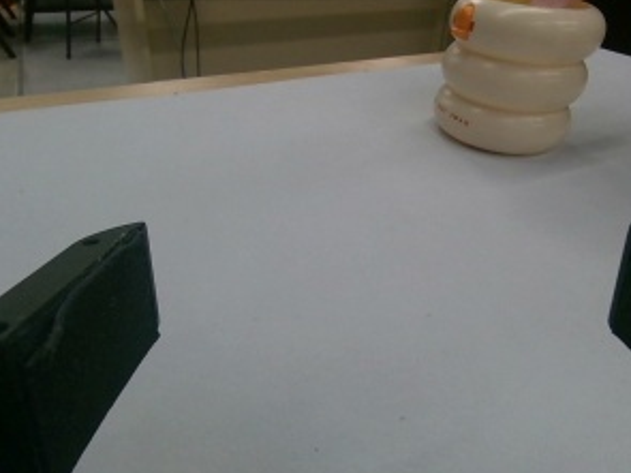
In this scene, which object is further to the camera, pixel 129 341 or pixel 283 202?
pixel 283 202

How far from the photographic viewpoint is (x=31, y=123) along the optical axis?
13.26 inches

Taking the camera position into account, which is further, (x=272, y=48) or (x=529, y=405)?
(x=272, y=48)

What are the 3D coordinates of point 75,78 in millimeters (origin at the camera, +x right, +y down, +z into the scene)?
(-1280, -848, 2499)

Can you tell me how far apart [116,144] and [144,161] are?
33 millimetres

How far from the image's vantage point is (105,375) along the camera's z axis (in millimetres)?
77

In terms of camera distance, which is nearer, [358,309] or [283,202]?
[358,309]

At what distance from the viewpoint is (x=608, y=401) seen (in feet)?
0.539

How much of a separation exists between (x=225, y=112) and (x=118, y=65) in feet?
8.979

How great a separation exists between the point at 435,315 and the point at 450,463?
0.213 feet

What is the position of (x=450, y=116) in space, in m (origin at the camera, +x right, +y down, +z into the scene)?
(0.100, -0.088, 0.337)

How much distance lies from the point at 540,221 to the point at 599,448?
141mm

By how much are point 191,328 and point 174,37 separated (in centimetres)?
147.3

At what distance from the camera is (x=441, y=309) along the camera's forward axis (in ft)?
0.655

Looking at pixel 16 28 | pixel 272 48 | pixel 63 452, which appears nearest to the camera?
pixel 63 452

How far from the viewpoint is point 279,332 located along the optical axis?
0.185m

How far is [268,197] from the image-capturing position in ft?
0.877

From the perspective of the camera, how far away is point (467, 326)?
0.192 m

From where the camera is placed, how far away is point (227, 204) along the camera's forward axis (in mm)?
259

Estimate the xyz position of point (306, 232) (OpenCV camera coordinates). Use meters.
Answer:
(-0.004, -0.002, 0.241)

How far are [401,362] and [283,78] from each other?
40.4 cm

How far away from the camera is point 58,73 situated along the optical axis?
8.372 ft

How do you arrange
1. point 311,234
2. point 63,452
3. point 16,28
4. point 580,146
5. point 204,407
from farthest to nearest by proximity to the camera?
point 16,28 → point 580,146 → point 311,234 → point 204,407 → point 63,452
